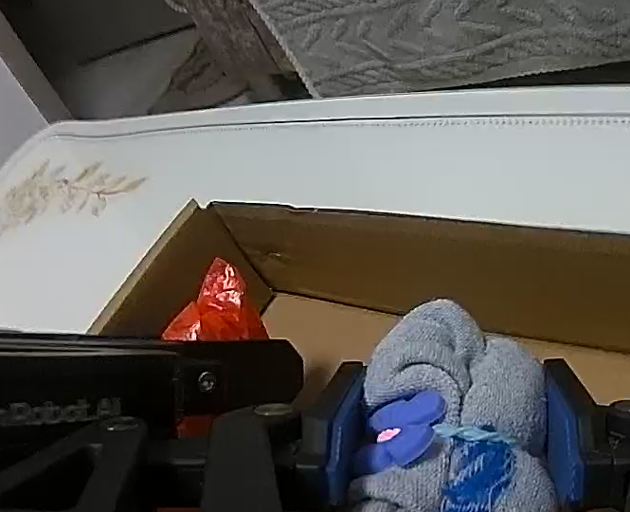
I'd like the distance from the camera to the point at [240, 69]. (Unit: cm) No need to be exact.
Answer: 136 cm
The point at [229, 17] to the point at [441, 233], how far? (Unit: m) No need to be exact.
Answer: 1.17 m
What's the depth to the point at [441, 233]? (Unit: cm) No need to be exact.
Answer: 18 cm
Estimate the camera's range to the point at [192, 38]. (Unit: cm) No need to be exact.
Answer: 208 cm
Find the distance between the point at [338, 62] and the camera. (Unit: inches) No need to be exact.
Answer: 46 in
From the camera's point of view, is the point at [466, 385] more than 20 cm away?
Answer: no
